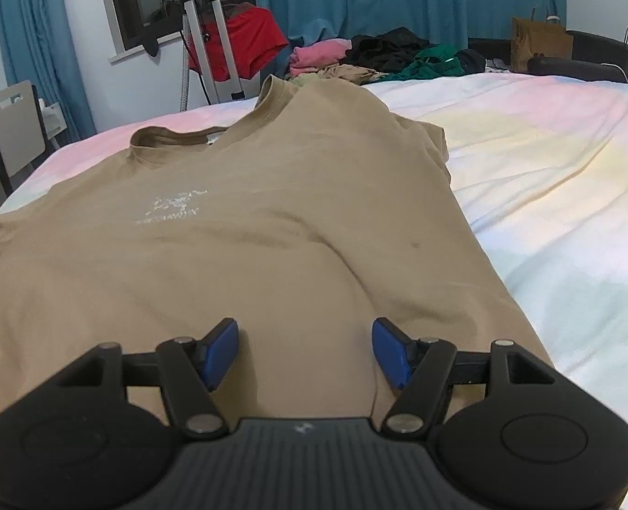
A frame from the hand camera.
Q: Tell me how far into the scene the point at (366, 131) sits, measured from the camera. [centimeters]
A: 28.6 cm
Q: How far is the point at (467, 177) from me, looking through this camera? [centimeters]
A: 27.0 cm
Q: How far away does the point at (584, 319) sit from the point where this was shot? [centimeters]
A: 14.4 cm
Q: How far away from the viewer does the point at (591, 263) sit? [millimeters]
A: 171 mm
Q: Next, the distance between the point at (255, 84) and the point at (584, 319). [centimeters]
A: 137.0 cm
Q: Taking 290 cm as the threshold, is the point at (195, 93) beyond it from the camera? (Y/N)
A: N
